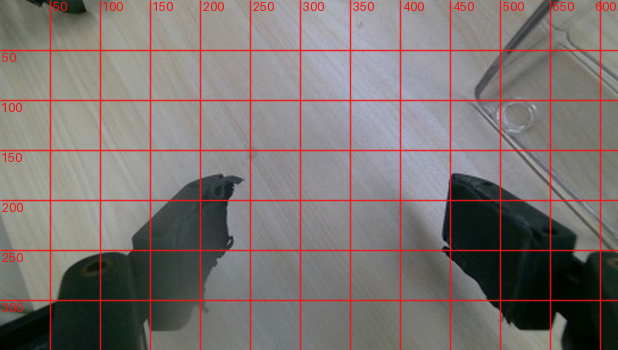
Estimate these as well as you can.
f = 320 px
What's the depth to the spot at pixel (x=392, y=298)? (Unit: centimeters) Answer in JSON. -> {"result_cm": 13.7}
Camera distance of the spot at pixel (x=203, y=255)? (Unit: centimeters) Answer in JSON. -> {"result_cm": 7.9}
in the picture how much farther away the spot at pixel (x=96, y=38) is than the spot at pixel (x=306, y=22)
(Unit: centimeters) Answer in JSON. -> {"result_cm": 3.1}
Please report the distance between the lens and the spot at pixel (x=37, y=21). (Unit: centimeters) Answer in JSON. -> {"result_cm": 21.1}
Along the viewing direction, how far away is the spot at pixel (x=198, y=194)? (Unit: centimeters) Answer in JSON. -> {"result_cm": 8.2}
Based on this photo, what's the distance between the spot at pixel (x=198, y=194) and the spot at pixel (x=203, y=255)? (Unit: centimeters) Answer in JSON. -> {"result_cm": 1.6}
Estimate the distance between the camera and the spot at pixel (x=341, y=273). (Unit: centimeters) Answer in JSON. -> {"result_cm": 14.3}
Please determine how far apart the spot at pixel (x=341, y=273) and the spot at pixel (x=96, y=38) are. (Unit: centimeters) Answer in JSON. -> {"result_cm": 20.4}
